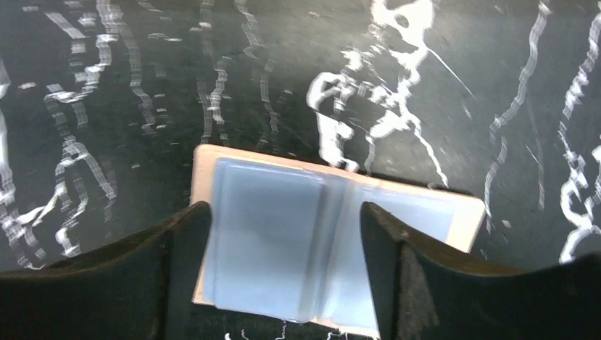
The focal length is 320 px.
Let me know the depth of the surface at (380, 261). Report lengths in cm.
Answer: 11.3 cm
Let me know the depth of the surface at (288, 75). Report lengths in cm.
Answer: 18.5 cm
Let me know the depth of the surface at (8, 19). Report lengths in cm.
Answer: 19.3 cm
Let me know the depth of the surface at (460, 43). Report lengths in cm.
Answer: 17.3 cm
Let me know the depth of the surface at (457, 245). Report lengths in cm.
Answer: 19.5 cm
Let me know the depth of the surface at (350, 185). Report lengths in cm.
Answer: 18.8 cm
